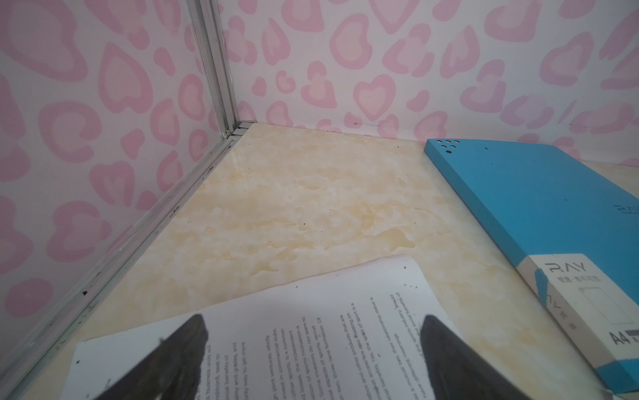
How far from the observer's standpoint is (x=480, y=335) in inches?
7.20

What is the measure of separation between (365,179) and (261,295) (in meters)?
0.208

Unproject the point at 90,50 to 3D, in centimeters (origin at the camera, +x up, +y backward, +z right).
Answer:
(15.1, -24.2, -23.8)

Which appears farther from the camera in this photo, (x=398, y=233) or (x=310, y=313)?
(x=398, y=233)

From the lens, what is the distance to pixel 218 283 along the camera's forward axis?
0.214 meters

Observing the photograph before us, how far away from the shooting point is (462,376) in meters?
0.069

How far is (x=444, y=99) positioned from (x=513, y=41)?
0.334 feet

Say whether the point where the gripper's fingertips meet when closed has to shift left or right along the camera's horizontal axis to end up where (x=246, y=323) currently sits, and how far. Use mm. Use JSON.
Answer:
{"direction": "left", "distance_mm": 54}

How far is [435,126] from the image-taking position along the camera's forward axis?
416 mm

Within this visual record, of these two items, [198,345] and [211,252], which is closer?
[198,345]

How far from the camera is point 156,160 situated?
341 millimetres

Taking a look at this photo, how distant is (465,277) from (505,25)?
1.113 feet

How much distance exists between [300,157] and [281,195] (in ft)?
0.297

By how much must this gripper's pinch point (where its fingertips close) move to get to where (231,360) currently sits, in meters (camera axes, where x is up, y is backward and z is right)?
(-0.063, -0.076, -0.059)

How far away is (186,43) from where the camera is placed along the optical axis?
0.363 metres

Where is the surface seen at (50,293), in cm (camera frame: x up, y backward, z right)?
(-9.1, -23.4, -27.3)

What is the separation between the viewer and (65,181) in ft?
0.775

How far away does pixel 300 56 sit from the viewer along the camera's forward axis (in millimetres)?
394

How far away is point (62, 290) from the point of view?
0.244m

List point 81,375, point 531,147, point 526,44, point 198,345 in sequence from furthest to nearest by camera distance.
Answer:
point 531,147 → point 526,44 → point 81,375 → point 198,345

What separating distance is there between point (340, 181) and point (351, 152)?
8.0cm

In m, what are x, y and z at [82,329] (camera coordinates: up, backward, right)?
(-0.100, -0.185, -0.189)

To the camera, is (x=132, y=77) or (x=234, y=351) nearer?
(x=234, y=351)

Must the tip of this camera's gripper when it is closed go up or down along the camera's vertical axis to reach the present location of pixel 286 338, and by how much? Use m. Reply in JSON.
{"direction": "down", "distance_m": 0.053}

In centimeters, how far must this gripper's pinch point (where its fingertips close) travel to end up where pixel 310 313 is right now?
10.7

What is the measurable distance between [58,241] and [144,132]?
0.508ft

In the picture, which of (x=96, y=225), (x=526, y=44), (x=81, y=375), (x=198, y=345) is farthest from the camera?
(x=526, y=44)
